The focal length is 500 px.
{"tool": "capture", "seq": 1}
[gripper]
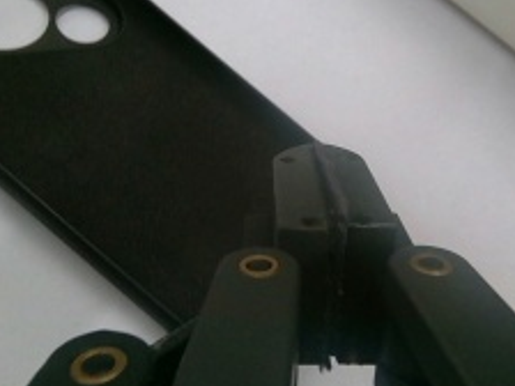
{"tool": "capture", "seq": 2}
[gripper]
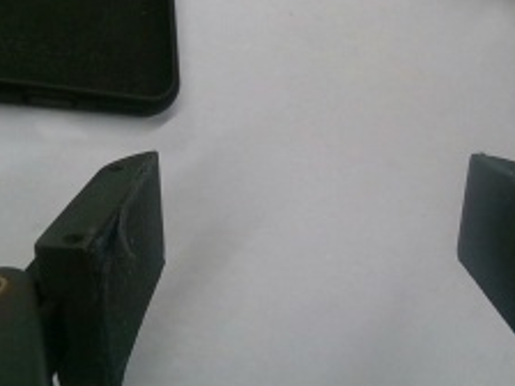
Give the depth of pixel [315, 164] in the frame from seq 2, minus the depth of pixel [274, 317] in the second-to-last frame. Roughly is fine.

13 centimeters.

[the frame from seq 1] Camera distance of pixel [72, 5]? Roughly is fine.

17 centimeters.

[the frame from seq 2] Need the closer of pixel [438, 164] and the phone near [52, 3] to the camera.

The phone near [52, 3].

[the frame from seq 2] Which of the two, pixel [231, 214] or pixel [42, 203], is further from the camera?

Pixel [231, 214].

